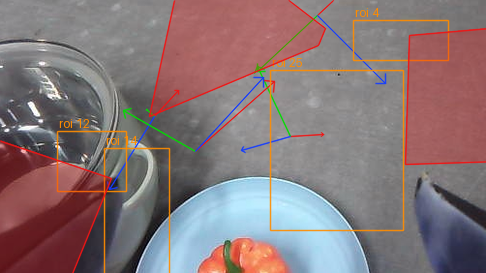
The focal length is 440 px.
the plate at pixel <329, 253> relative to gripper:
Right 0.056 m / down 0.198 m / forward 0.208 m
